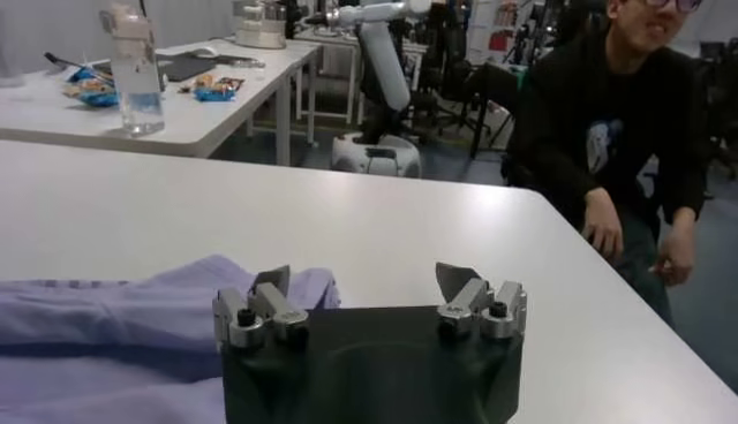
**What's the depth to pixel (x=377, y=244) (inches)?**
Pixel (x=377, y=244) has a depth from the camera of 17.3 in.

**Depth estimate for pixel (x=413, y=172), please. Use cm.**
Measured from the camera, pixel (x=413, y=172) is 236.7 cm away.

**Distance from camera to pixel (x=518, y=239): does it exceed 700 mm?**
no

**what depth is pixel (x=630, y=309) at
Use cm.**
Measured from the camera, pixel (x=630, y=309) is 37.8 cm away.

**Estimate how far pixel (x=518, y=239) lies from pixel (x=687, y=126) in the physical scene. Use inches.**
The segment joining pixel (x=687, y=126) and pixel (x=518, y=239) has a length of 34.6 in.

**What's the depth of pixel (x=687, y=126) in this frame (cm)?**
In camera coordinates, pixel (x=687, y=126) has a depth of 100.6 cm.

